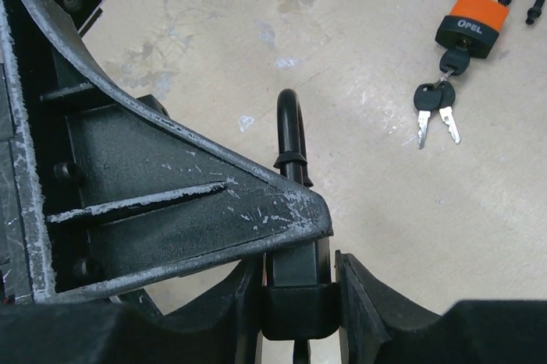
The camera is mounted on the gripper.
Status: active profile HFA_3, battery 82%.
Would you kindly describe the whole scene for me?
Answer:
A worn black bracket-like part with ribs extends in from the left, and dark gripper fingers at the bottom hold a black object with a curved top. At the upper right, an orange-and-black padlock with several black-headed keys rests on a pale, scuffed surface. Part of another small dark object is visible at the top right edge.
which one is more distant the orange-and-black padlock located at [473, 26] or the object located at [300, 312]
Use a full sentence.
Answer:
Of the orange-and-black padlock located at [473, 26] and the object located at [300, 312], the more distant from the viewpoint is the orange-and-black padlock.
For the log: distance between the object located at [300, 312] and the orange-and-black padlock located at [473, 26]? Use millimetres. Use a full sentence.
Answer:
The orange-and-black padlock located at [473, 26] lies at a distance from the object located at [300, 312] of about 268 mm.
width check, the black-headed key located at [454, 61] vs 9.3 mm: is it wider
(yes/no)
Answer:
Yes
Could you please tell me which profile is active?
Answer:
HFA_3
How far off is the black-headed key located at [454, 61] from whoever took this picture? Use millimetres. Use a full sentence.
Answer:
The z-distance from the camera to the black-headed key located at [454, 61] is 273 mm.
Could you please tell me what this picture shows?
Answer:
It shows a gripper holding a black object beside a scuffed black bracket-like part, with an orange-and-black padlock and keys lying on a pale surface.
